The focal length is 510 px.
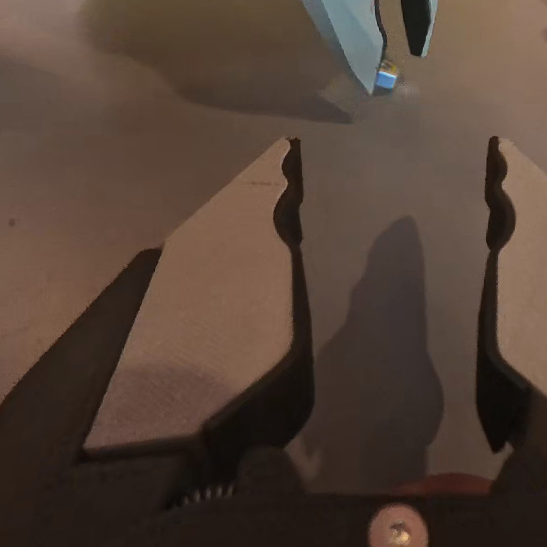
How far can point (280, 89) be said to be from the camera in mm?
236

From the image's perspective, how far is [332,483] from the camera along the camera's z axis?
0.536ft

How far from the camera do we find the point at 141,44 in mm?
264

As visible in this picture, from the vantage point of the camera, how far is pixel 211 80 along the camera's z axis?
0.246 meters

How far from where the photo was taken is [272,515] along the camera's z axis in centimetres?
5.8

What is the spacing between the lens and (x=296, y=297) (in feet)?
0.280

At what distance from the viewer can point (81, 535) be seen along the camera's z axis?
6.5 centimetres
